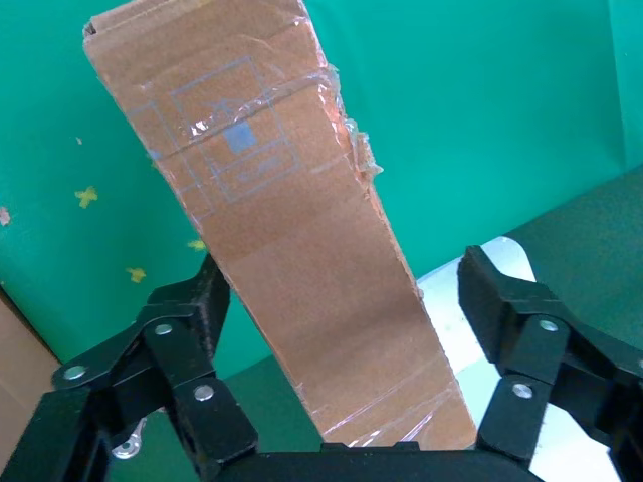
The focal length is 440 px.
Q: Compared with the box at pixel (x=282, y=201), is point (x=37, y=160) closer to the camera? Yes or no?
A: No.
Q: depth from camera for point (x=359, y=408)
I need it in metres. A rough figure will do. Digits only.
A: 0.14
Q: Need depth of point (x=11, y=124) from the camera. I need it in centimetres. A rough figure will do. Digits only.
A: 28
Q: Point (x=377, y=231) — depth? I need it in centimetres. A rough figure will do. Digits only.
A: 13
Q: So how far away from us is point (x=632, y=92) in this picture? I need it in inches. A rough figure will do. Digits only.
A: 16
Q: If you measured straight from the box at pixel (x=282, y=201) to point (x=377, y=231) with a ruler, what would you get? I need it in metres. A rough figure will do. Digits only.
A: 0.03
